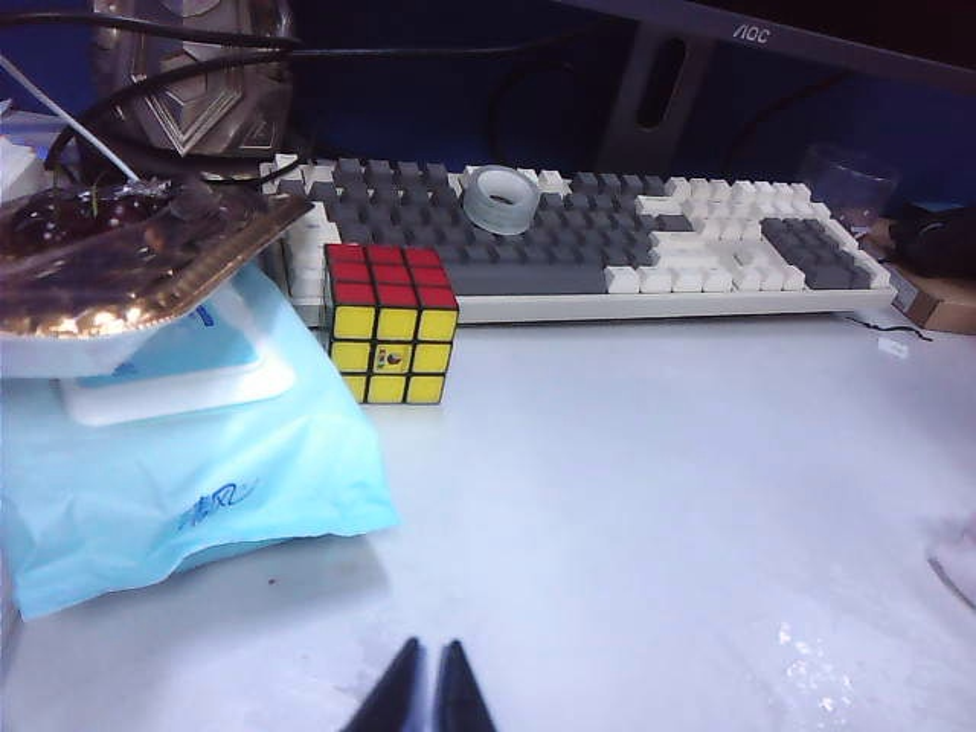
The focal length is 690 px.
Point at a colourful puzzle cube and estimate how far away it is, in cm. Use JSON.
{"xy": [391, 319], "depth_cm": 30.0}
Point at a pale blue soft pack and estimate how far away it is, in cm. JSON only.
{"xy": [116, 507], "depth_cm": 21.2}
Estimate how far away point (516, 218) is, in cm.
42.1
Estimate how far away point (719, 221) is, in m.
0.503
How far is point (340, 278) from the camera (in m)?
0.307
